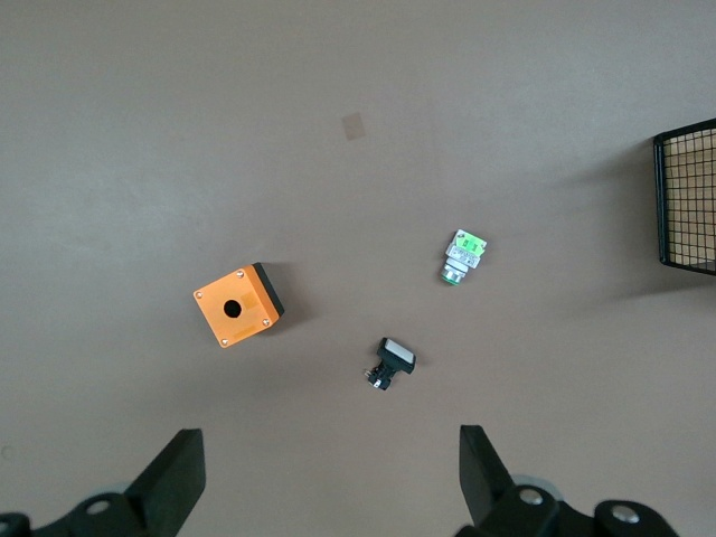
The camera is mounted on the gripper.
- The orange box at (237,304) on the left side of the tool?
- yep
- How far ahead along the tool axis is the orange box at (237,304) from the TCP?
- 358 millimeters
